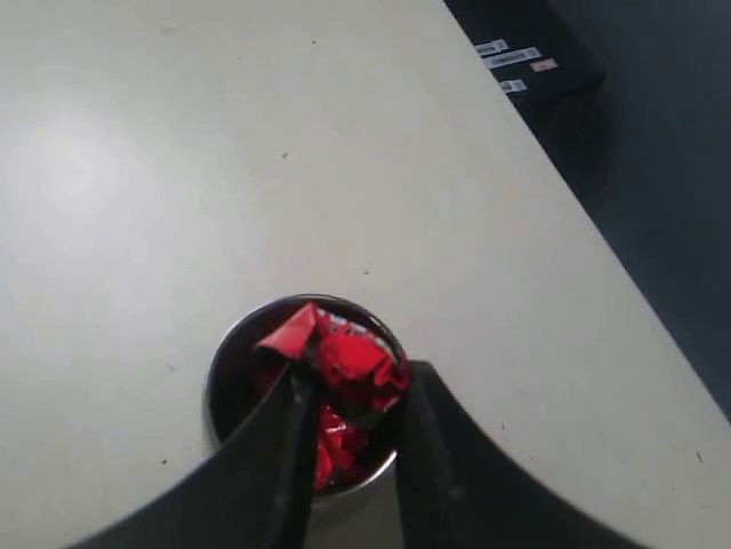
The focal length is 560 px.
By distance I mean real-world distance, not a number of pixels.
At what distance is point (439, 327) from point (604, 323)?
0.09m

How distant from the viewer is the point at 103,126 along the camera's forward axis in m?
0.31

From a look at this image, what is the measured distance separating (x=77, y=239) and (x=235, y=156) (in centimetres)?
9.1

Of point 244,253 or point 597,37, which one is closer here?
point 244,253

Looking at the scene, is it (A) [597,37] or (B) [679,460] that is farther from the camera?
(A) [597,37]

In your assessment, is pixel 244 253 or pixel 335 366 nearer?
pixel 335 366

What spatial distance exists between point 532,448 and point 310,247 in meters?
0.14

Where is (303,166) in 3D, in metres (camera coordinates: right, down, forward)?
(-0.034, -0.048, 0.316)

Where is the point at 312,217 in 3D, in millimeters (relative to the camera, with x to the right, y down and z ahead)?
(-27, -18, 299)

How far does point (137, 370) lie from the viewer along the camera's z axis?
246mm

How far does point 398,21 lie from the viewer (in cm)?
38.9

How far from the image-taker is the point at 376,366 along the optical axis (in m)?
0.11

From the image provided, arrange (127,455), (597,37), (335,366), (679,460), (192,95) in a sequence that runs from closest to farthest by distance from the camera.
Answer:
(335,366), (127,455), (679,460), (192,95), (597,37)

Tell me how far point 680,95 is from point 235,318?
0.53m

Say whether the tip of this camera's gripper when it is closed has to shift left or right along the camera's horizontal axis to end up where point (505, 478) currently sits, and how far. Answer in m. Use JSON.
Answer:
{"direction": "right", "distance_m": 0.019}

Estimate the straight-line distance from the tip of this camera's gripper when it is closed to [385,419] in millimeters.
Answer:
27

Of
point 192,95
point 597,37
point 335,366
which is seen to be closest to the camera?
point 335,366

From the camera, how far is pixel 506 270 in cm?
29.9

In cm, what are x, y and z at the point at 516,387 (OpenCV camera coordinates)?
(7.2, 6.4, 26.6)

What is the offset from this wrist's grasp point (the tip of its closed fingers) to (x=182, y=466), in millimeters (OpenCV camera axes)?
(-73, 55, 109)

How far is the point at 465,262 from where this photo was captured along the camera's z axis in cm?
29.8

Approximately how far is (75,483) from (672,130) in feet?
2.02

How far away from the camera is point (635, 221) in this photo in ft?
2.23

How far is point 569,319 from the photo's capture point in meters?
0.29

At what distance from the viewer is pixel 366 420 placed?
9.8cm

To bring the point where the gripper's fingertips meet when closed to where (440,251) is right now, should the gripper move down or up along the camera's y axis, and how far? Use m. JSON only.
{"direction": "up", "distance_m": 0.032}
